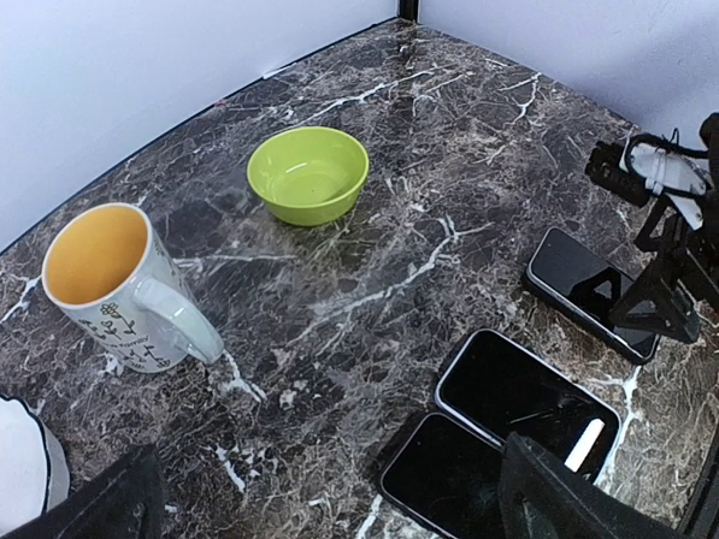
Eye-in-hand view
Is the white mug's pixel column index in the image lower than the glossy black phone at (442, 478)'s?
yes

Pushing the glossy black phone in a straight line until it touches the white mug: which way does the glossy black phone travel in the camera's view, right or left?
left

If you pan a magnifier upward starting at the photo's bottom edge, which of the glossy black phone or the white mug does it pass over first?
the glossy black phone

